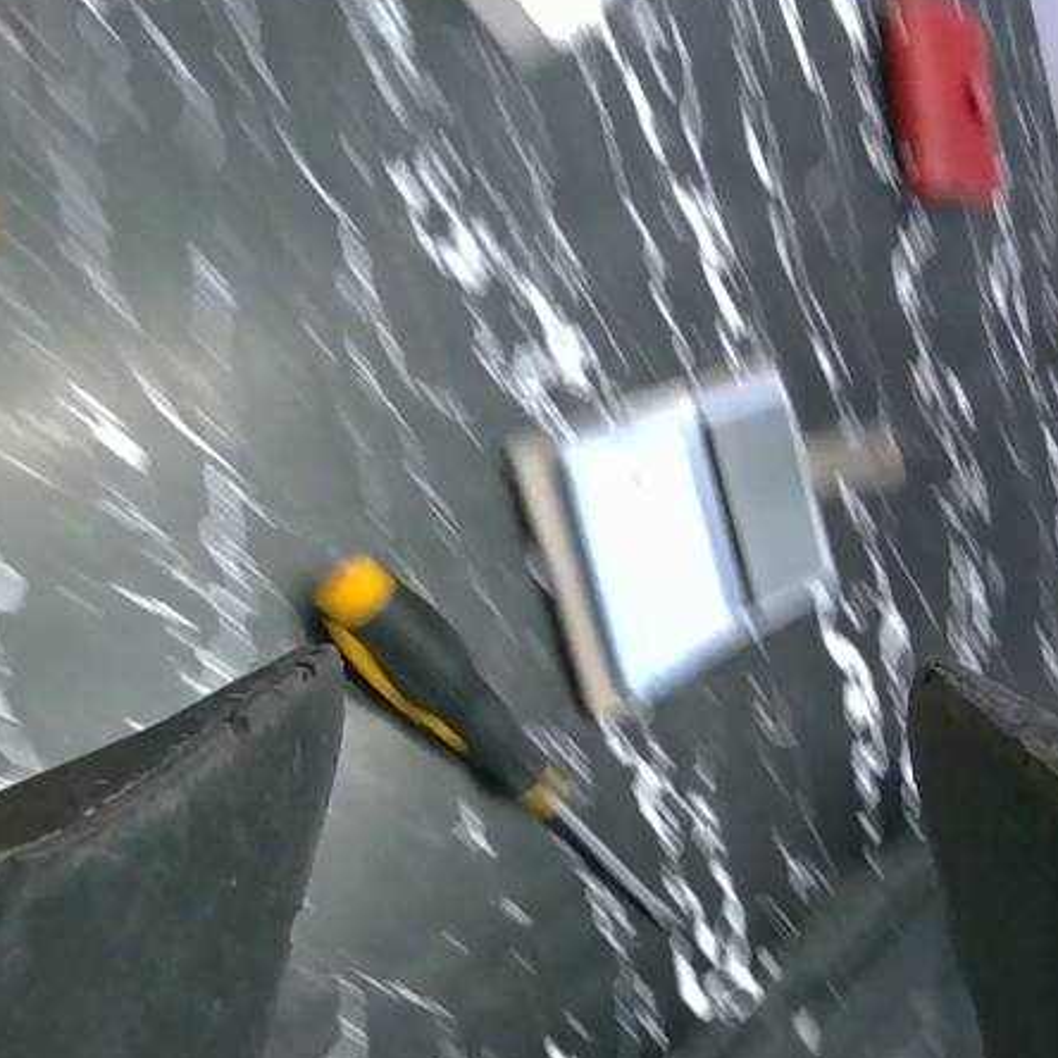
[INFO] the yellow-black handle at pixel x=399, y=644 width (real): 2.6 centimeters
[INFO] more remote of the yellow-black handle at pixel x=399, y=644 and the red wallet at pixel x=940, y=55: The red wallet
